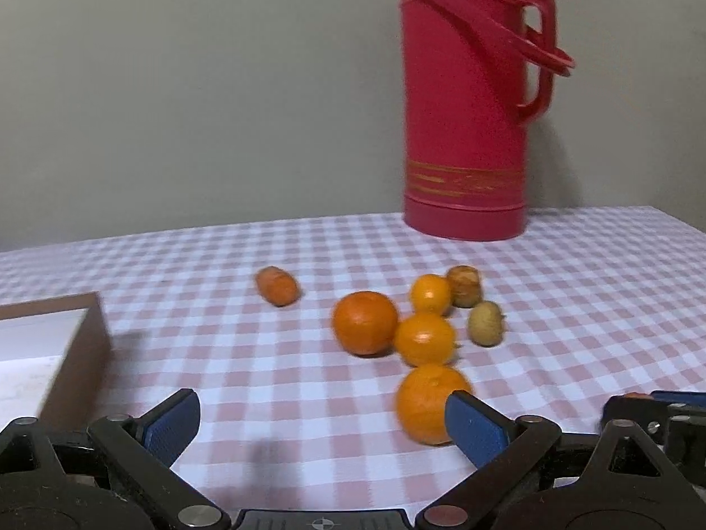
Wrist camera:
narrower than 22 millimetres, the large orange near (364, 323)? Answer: no
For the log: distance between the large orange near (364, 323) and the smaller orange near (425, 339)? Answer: 37 millimetres
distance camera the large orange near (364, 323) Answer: 242 millimetres
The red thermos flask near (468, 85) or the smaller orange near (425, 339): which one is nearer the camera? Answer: the smaller orange
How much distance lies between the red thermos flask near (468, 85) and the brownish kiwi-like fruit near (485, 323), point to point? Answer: 255 millimetres
